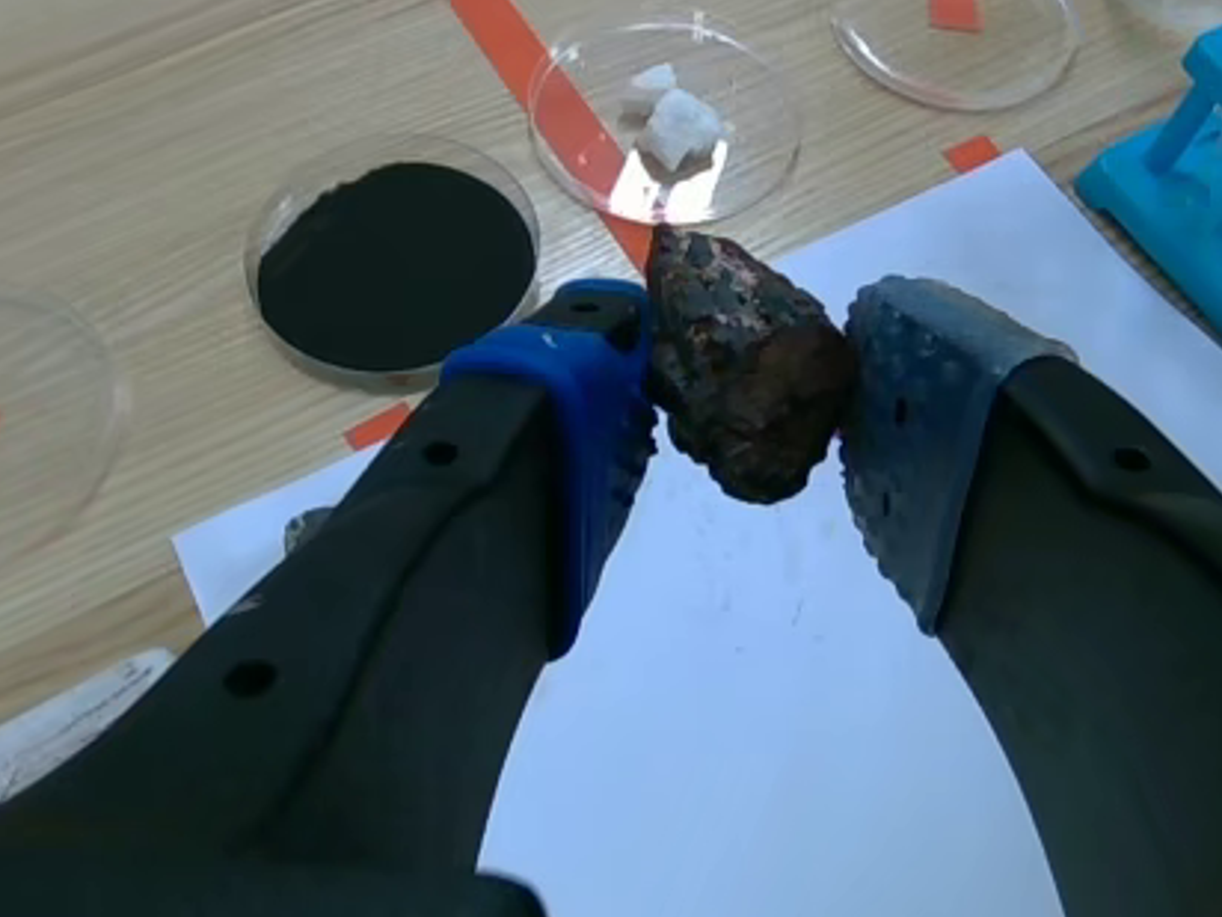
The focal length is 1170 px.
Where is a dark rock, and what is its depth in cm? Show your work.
Pixel: (748, 372)
Endpoints: (657, 316), (830, 437)
Size in the image = √((830 − 657)² + (437 − 316)²) = 211 px
Real size ≈ 2.6 cm
Depth = focal length × real size / size in the image = 1170 × 2.6 / 211 = 14.4 cm
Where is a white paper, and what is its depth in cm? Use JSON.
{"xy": [763, 817], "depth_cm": 27.8}
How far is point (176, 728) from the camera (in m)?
0.073
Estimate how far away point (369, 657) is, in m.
0.079
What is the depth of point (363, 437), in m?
0.324
